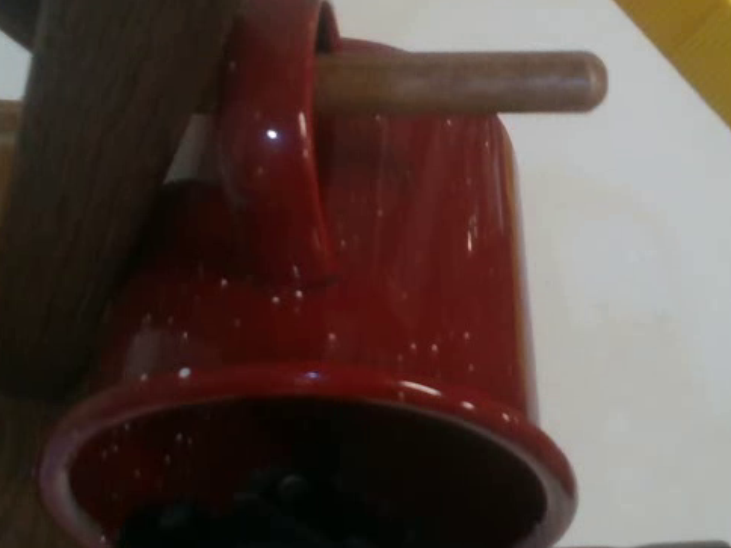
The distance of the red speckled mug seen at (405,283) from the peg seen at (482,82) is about 4.1 cm.
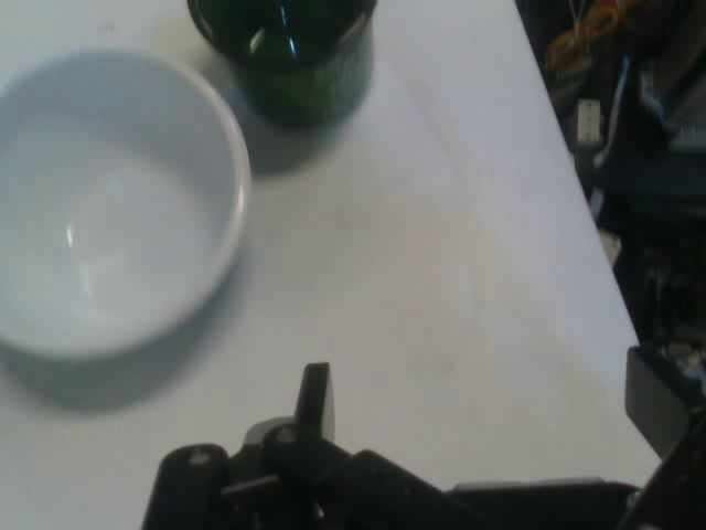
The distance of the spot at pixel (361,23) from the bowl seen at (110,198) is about 16.6 cm.
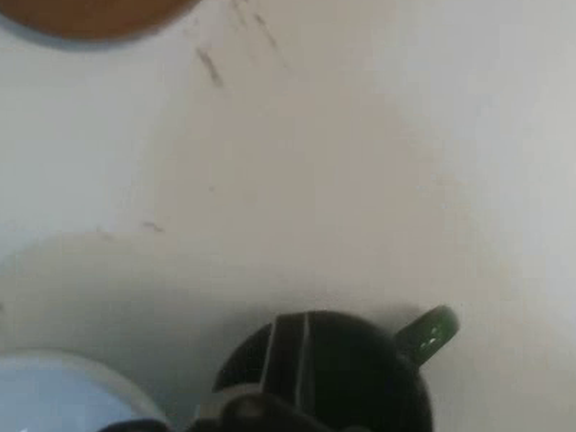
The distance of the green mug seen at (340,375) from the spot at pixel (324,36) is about 18.0 cm.
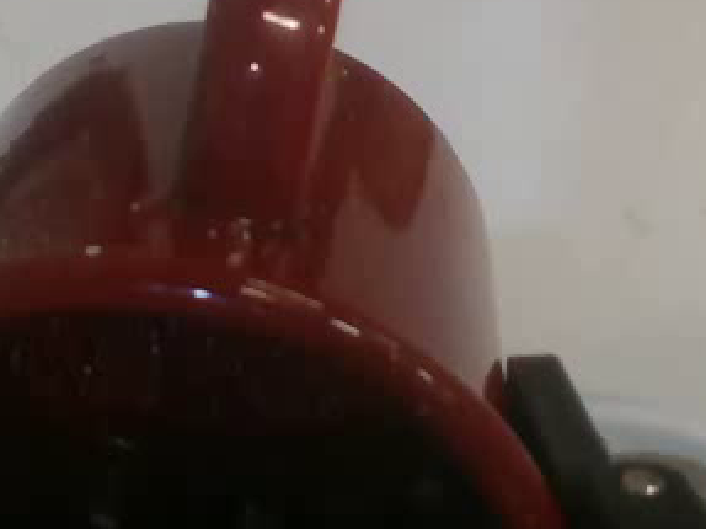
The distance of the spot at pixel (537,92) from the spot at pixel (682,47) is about 4.4 cm.
